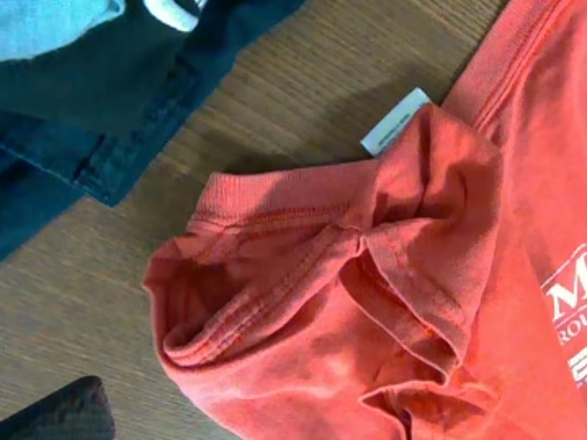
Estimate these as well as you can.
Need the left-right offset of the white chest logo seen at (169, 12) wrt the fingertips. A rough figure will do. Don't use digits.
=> left six centimetres
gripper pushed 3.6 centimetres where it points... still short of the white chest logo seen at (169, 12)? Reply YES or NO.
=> YES
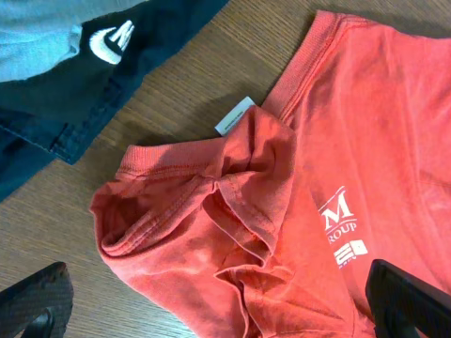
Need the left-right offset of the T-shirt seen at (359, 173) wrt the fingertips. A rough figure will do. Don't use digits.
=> right twelve centimetres
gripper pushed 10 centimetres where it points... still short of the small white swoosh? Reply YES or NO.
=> NO
